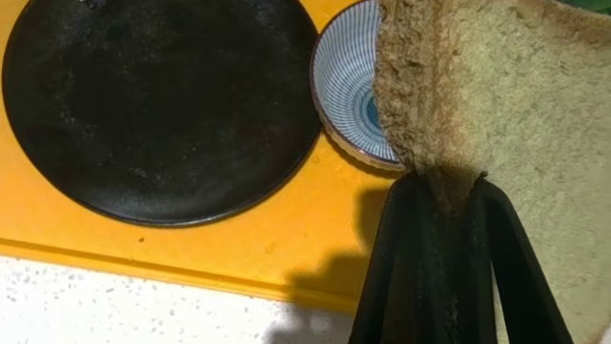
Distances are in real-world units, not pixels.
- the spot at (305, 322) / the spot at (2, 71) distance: 24 cm
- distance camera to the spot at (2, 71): 41 cm
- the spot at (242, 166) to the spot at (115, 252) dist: 9 cm
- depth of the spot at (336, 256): 40 cm
